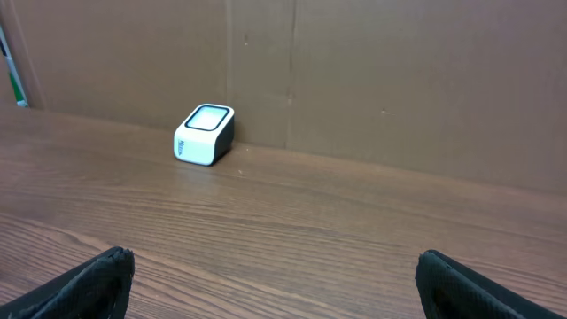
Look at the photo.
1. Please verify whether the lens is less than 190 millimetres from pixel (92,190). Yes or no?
no
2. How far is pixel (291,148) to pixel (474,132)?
Straight line: 359 millimetres.
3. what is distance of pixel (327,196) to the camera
483 millimetres.
